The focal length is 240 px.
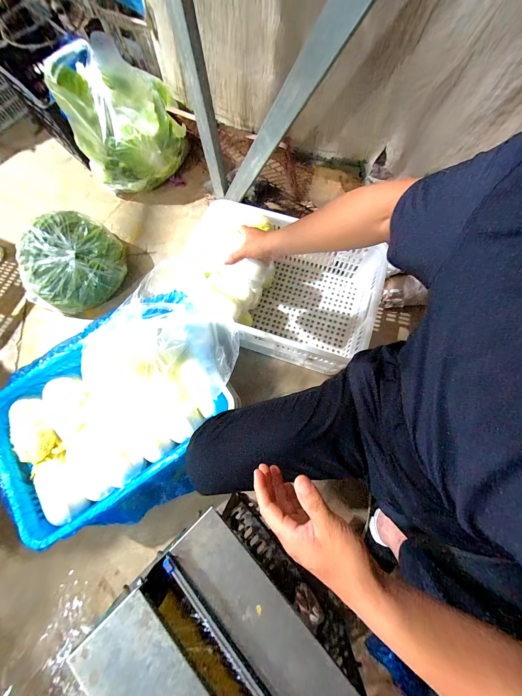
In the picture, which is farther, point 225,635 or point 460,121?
point 460,121

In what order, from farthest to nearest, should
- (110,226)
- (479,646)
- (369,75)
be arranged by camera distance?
(110,226) > (369,75) > (479,646)

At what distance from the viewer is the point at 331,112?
2.422 feet

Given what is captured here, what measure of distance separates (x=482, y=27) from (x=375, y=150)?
0.914 feet

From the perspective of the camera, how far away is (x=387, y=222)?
390 mm

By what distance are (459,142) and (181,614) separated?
1.11 meters

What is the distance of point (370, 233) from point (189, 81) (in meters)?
0.72

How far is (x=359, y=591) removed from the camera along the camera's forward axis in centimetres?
23.6

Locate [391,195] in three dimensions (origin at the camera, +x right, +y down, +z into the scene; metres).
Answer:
(0.201, -0.234, 0.374)

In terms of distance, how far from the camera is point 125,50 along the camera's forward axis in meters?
1.06

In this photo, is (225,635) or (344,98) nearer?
(225,635)

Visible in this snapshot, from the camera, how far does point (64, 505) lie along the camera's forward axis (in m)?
0.63

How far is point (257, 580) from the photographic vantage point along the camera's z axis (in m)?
0.42

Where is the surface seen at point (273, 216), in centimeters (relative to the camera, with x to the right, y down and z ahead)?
(4.0, -42.3, 78.5)

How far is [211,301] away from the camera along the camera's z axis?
716mm

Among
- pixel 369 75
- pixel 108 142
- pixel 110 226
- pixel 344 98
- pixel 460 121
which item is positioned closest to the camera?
pixel 460 121

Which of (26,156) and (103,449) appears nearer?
(103,449)

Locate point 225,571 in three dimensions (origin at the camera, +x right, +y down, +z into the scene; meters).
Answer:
(-0.061, 0.378, 0.413)

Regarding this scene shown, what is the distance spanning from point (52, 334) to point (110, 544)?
2.495 ft

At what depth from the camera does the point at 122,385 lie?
0.68 meters

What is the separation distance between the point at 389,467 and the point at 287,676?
0.35 meters

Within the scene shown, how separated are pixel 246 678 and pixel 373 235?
71.5cm

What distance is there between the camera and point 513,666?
0.735ft
